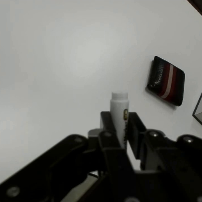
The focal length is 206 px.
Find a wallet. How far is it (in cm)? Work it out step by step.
Pixel: (166, 81)
Edges: (149, 72), (183, 90)
Size in the image = √((183 - 149)² + (90 - 72)²) = 38 px
Real size ≈ 9.0 cm
Distance = focal length · real size / size in the image = 206 · 9.0 / 38 = 48.8 cm
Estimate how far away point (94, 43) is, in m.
0.456
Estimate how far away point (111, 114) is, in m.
0.160
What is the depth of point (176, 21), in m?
0.642
